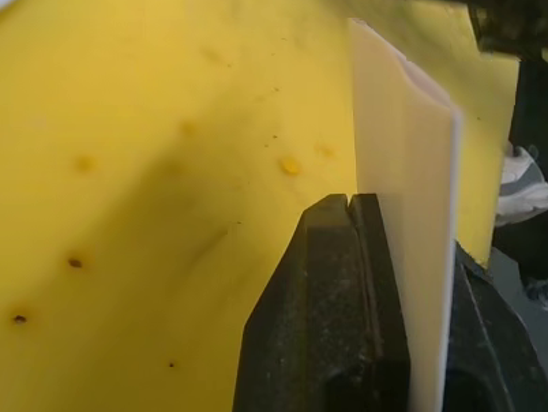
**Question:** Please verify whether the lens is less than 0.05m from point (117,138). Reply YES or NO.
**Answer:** NO.

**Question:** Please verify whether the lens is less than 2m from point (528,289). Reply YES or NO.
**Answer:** YES.

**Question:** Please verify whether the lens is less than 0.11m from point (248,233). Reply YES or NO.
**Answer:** NO.

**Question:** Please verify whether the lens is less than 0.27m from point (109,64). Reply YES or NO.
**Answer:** YES.

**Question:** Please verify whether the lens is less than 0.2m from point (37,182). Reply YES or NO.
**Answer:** YES.

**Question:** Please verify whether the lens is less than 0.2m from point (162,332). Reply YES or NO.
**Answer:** YES.

